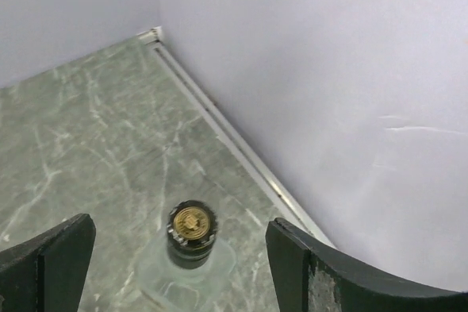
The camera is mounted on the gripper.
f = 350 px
> Does the bottle located at (186, 263) lie closer than 5 cm to the tips of the claw? Write 1 for yes and 0 for no.
0
